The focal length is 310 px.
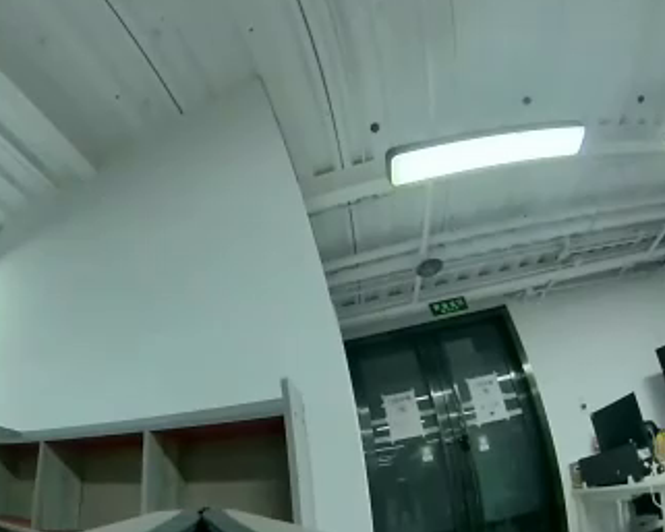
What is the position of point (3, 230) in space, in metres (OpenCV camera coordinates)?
(-2.066, -0.420, 1.375)

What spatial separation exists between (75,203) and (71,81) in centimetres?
63.2

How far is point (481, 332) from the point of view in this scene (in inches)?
131.20

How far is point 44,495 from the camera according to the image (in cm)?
33.1

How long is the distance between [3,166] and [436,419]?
3.914m

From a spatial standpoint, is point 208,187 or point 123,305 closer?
point 123,305

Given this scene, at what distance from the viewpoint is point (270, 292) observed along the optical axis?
725 millimetres

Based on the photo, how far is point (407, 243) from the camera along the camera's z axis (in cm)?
252.7

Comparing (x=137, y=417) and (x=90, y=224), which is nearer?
(x=137, y=417)

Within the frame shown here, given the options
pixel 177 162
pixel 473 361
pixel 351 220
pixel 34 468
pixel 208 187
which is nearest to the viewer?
pixel 34 468

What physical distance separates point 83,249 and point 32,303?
0.320 m

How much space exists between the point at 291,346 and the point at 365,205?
5.922 feet

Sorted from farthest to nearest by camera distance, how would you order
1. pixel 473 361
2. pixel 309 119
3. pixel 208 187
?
pixel 473 361 > pixel 309 119 > pixel 208 187

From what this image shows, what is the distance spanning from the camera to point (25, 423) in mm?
546

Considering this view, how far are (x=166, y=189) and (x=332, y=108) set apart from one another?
1.084 meters

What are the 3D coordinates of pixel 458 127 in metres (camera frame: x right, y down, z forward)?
(0.799, -0.857, 2.054)

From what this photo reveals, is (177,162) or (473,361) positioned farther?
(473,361)

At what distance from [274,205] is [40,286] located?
39.37 inches

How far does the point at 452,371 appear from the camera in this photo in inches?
122.75

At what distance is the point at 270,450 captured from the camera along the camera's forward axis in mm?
489

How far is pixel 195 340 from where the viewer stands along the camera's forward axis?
0.667 meters

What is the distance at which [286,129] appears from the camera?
179.5cm

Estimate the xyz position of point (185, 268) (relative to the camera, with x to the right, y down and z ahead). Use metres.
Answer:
(-0.396, -0.009, 0.814)
